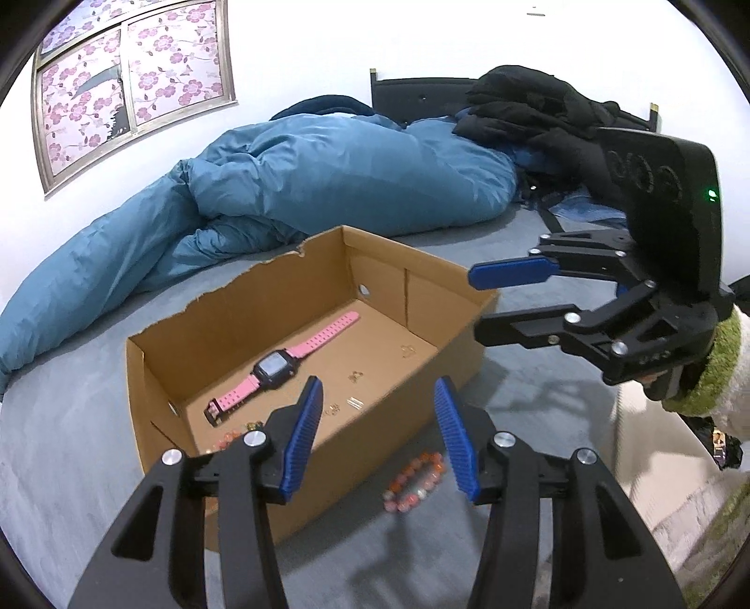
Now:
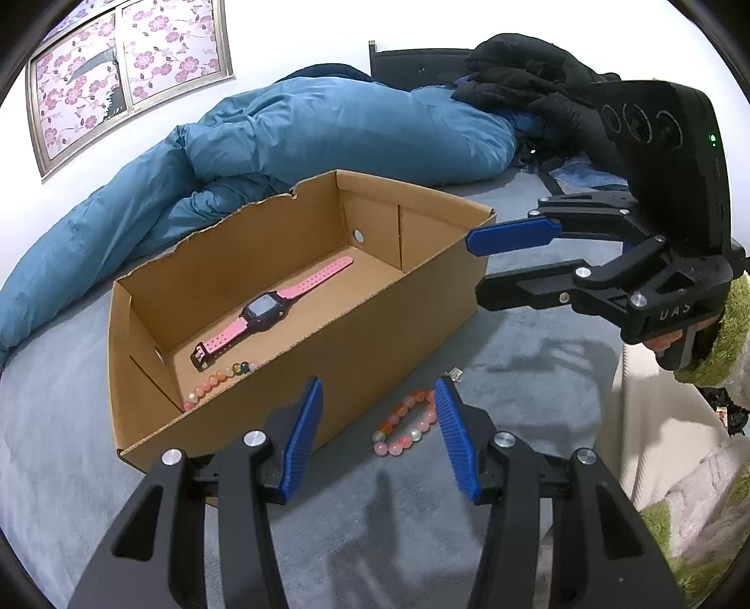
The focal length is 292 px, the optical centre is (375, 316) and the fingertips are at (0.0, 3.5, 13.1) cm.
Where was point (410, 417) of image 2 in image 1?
[416, 478]
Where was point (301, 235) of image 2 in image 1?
[309, 292]
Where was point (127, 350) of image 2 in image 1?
[149, 418]
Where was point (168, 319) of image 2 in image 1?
[181, 374]
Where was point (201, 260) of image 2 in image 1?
[212, 319]
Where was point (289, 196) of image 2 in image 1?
[297, 255]
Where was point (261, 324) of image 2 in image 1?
[273, 384]
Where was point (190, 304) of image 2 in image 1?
[201, 360]
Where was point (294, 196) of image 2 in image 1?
[301, 254]
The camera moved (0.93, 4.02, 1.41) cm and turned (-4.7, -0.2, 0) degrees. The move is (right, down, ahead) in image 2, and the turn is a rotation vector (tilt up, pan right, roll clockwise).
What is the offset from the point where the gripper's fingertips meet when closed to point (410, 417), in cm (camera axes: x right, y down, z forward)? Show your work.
In image 1: (416, 478)
Lens distortion: too large to triangulate
Depth by eye: about 21.3 cm
Right of the camera: about 2.7 cm
Down from the camera: about 7.8 cm
Offset = (right, down, depth) - fingertips = (2.7, 7.8, 21.3) - (0.0, 3.5, 13.1) = (2.7, 4.3, 8.2) cm
Between the fingers? no
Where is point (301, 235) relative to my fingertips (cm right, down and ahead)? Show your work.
In image 1: (309, 292)
Lens distortion: too large to triangulate
Depth by eye: about 34.5 cm
Right of the camera: about -9.2 cm
Down from the camera: about -10.1 cm
Offset = (right, down, depth) - fingertips = (-9.2, -10.1, 34.5) - (0.0, 3.5, 13.1) = (-9.2, -13.6, 21.4) cm
Between the fingers? no
